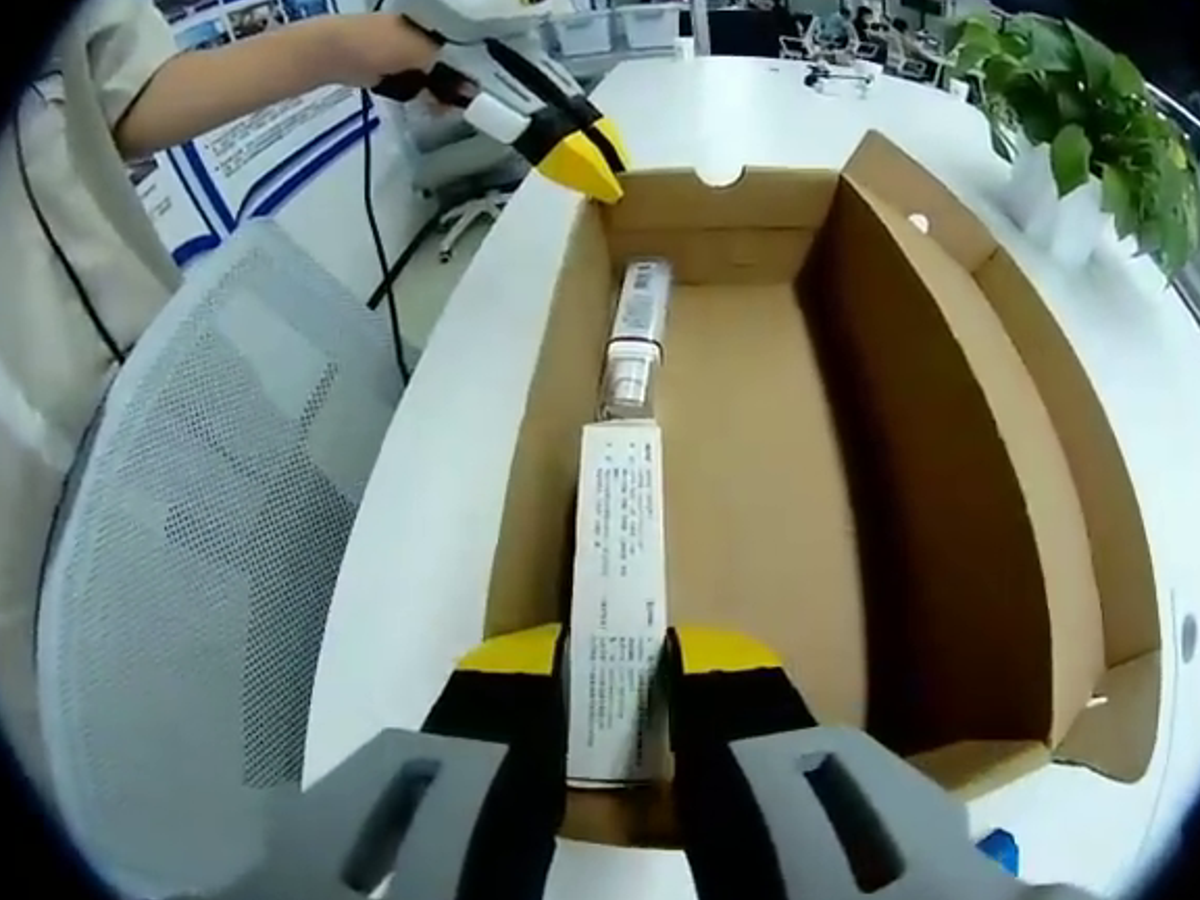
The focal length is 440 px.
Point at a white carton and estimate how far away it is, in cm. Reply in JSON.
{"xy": [617, 626], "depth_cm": 11.4}
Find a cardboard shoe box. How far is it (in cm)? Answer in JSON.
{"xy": [903, 505], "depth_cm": 16.0}
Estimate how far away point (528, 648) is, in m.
0.10
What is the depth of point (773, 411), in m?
0.22
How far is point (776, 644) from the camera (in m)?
0.16
